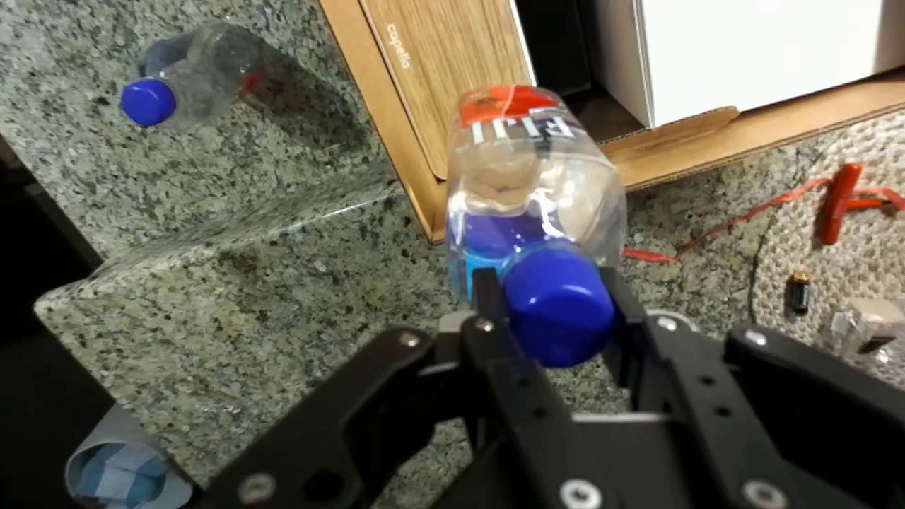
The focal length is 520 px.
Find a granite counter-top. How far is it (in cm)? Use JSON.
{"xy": [212, 322], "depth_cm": 54.5}
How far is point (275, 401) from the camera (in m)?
0.605
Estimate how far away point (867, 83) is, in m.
0.314
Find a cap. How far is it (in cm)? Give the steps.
Location: (146, 100)
Endpoints: (127, 115), (169, 87)
Span in pixels = sqrt((169 - 127)**2 + (115 - 87)**2) = 50 px
Actual span ~ 3.5 cm
Depth = focal length * actual span / span in pixels = 520 * 3.5 / 50 = 36.4 cm
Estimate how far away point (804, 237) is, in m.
0.487
